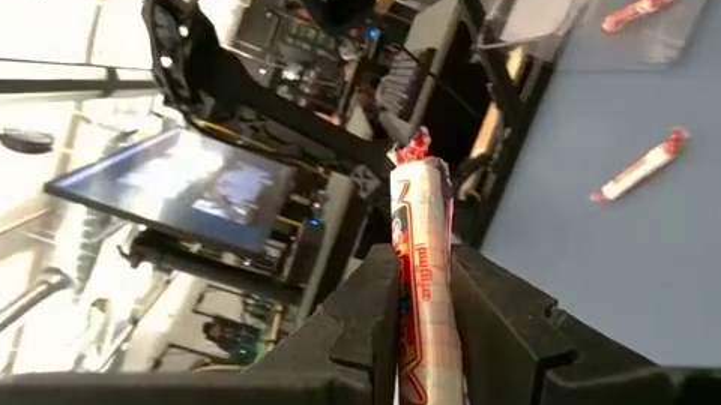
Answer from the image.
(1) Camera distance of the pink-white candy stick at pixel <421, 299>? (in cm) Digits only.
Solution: 9.3
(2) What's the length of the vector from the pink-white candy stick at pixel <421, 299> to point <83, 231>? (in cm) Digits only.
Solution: 505.9
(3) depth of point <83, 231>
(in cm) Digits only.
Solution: 449.4
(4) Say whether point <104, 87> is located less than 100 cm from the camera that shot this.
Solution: No.
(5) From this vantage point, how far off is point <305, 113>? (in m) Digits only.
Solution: 0.564
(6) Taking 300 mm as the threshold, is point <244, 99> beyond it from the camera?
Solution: Yes.
